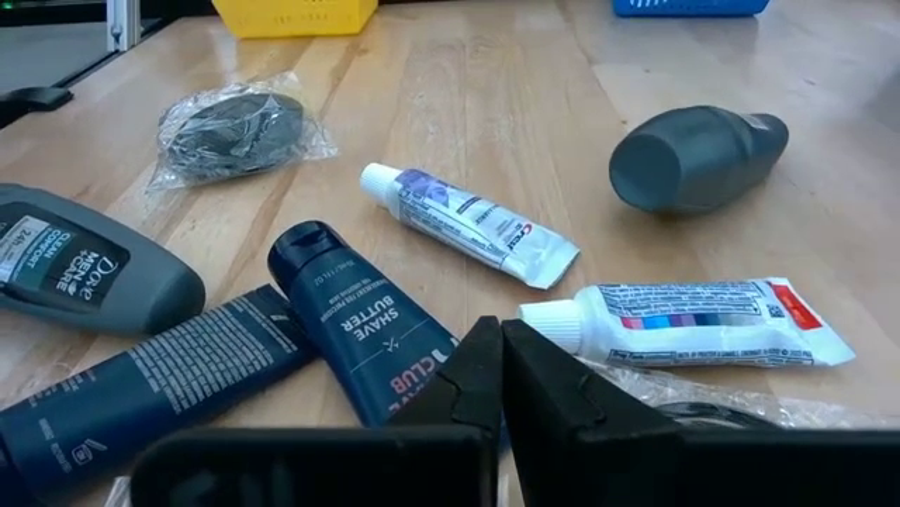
Prompt: Looking at this photo, which direction (right or left) should the gripper shift to line up with the dark grey bottle at (698, 155)?
1. right
2. left
Response: 1.

Prompt: quick one: gripper goes right, does it move toward the dark oblong bottle at (85, 275)?
1. Yes
2. No
Response: 2.

Prompt: Tell me whether the dark oblong bottle at (85, 275) needs to go down or up in the image to reach the dark grey bottle at (698, 155).
1. down
2. up
Response: 2.

